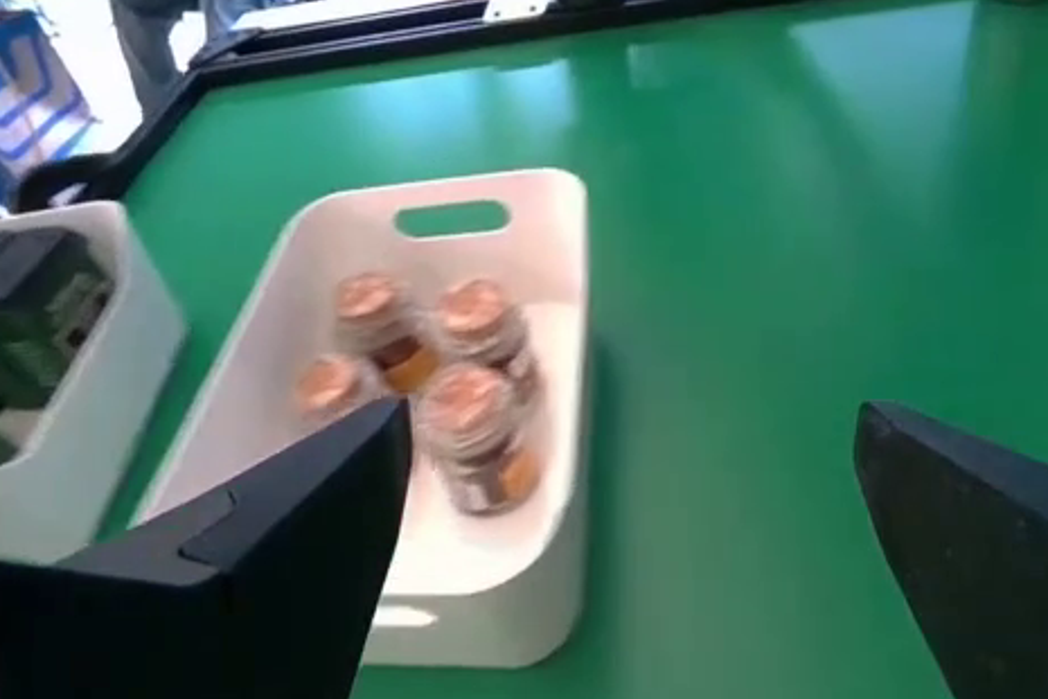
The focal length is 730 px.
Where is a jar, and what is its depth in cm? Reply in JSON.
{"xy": [469, 413], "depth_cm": 27.0}
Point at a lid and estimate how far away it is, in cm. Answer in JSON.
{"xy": [476, 303], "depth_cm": 30.4}
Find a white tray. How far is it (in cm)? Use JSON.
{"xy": [481, 603], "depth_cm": 20.6}
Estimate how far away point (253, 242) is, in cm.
48.9
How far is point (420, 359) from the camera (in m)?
0.342
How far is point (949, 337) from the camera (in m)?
0.323
